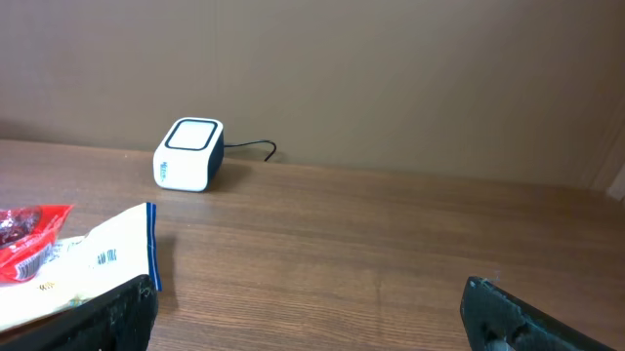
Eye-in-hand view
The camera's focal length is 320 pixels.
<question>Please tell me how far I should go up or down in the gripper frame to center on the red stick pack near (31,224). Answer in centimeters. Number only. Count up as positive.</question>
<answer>-10.5</answer>
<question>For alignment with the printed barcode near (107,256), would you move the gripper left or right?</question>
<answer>left</answer>
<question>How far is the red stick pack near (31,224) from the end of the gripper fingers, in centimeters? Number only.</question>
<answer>35.4</answer>
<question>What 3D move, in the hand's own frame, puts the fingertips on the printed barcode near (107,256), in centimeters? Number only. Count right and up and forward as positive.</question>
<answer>(-19.4, -12.5, 16.7)</answer>
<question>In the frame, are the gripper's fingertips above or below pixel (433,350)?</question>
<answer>above</answer>
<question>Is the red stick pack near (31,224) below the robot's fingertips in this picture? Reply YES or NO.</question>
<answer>NO</answer>
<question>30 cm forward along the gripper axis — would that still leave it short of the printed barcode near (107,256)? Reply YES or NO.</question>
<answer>NO</answer>
